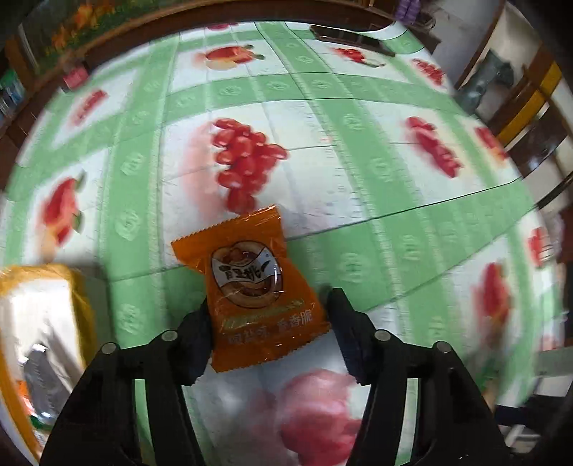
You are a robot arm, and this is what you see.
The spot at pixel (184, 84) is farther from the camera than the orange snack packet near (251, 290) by 9.1 centimeters.
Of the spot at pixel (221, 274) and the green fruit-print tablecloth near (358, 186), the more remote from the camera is the green fruit-print tablecloth near (358, 186).
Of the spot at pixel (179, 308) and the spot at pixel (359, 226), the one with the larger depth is the spot at pixel (359, 226).
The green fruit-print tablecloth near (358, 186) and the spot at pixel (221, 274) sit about 11.4 centimeters from each other.
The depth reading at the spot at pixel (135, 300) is 11.7 centimeters.
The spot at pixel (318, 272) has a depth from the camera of 13.0 centimeters.
